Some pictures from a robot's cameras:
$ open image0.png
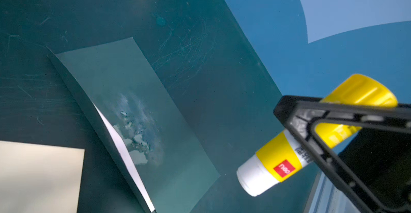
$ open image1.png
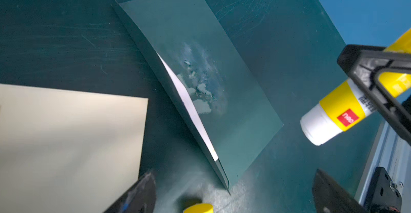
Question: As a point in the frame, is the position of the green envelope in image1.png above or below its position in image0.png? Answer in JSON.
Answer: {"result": "above"}

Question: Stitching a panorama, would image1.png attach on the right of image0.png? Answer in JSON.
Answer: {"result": "no"}

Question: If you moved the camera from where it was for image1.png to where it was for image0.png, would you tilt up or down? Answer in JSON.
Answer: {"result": "up"}

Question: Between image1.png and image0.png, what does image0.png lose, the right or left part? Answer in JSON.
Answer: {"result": "left"}

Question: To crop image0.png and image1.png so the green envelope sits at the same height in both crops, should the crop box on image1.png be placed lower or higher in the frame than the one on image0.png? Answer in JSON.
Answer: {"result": "higher"}

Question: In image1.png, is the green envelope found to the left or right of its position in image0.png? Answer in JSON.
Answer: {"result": "right"}

